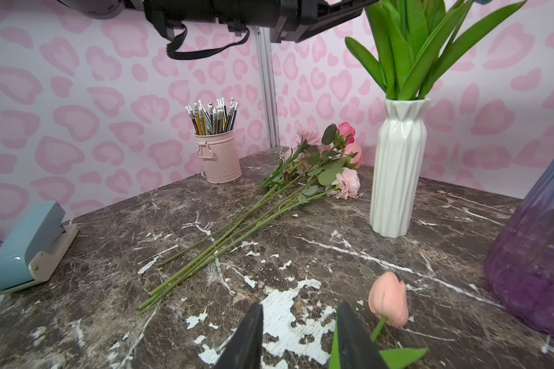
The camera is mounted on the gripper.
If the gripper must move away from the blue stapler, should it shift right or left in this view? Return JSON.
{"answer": "right"}

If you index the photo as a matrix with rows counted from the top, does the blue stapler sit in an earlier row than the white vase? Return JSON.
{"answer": "no"}

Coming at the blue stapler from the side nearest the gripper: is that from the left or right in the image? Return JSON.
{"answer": "right"}

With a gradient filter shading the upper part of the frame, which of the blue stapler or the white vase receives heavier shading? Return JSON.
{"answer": "the white vase"}

